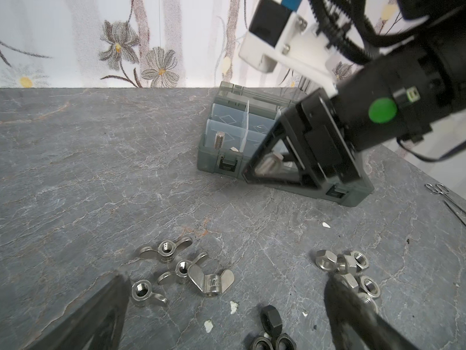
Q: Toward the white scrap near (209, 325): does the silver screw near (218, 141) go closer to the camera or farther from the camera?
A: Closer
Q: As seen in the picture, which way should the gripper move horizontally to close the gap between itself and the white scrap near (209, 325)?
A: Left
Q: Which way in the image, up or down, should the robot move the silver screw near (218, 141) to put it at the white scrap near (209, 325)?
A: Down
